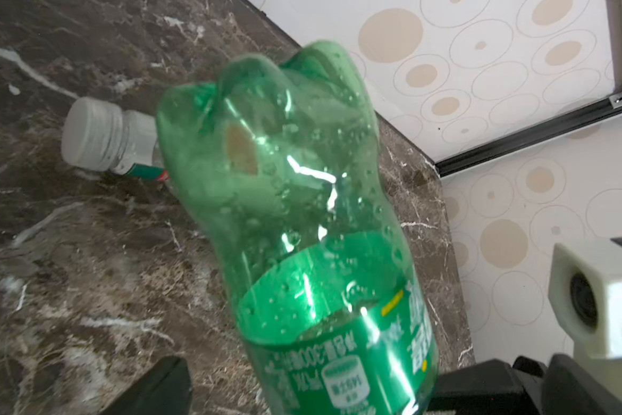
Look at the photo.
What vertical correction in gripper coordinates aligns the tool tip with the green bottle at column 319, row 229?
up 3.4 cm

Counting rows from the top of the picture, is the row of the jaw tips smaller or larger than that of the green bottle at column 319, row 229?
larger

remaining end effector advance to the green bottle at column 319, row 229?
roughly 1.5 cm

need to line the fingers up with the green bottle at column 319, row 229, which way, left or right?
left

